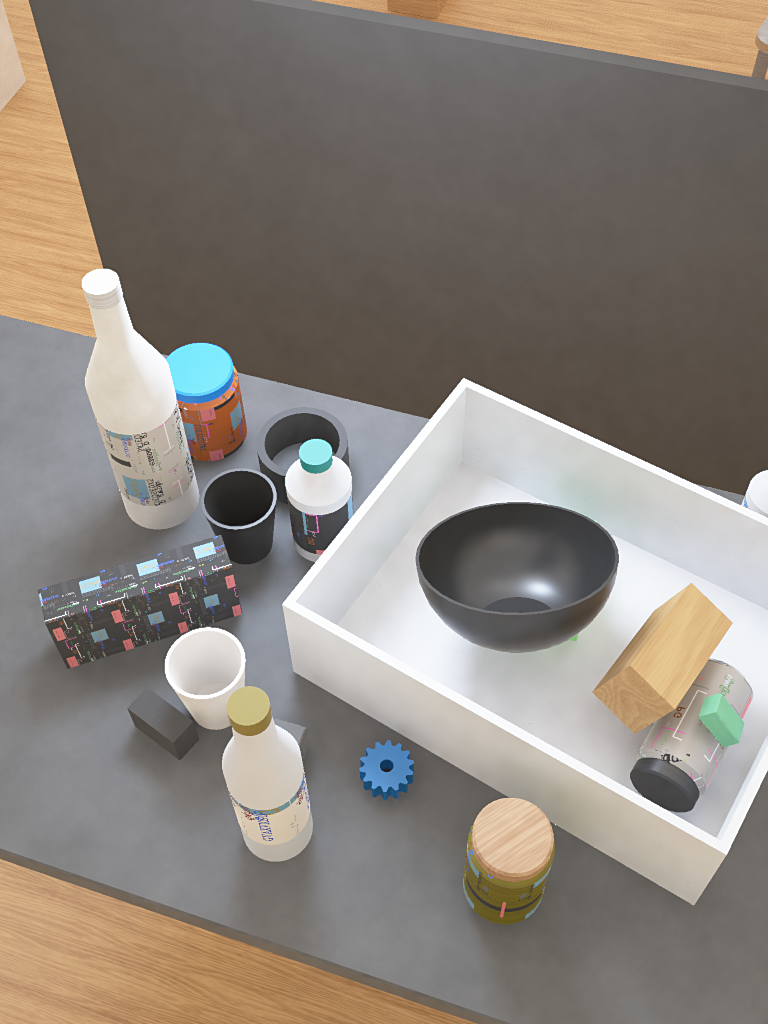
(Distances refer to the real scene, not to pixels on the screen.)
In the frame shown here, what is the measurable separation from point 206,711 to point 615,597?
0.401m

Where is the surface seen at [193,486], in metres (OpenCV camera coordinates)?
(-0.191, -0.025, 1.178)

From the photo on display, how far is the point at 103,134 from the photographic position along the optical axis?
1582 millimetres

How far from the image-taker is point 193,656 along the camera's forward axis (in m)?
1.041

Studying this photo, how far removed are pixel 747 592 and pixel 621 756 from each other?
210 mm

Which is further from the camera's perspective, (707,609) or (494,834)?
(707,609)

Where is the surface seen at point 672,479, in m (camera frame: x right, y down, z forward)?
(0.260, -0.029, 1.062)

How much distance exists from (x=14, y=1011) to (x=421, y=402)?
109.0 cm

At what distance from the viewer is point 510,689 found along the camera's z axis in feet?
3.518

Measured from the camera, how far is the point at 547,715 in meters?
1.057

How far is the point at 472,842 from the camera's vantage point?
34.64 inches

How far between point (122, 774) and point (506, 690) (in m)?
0.350

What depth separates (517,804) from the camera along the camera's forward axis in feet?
2.923

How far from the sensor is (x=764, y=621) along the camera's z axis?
3.640ft

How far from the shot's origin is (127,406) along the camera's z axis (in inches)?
40.68

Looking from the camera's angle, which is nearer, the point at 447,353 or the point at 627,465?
the point at 627,465

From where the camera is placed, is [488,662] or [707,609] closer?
[707,609]
